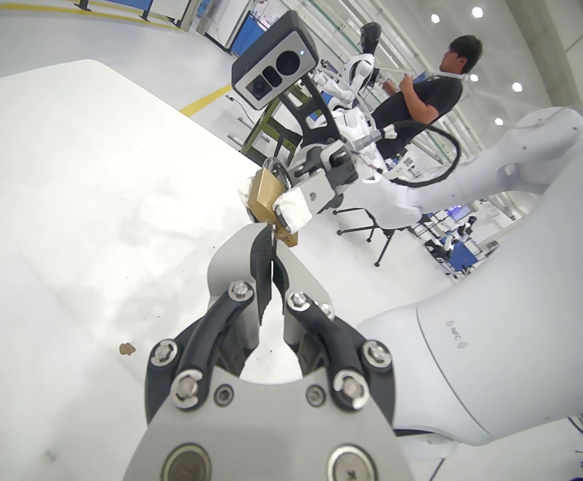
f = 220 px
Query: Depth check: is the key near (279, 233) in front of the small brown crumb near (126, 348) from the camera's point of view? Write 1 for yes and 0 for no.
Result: 1
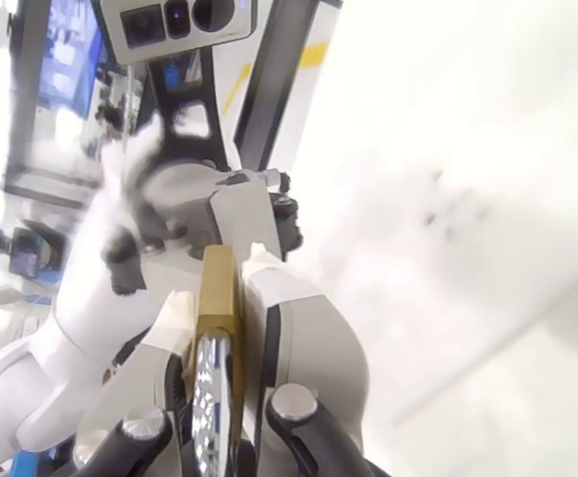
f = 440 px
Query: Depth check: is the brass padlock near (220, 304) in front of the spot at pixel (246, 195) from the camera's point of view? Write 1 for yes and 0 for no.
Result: 1
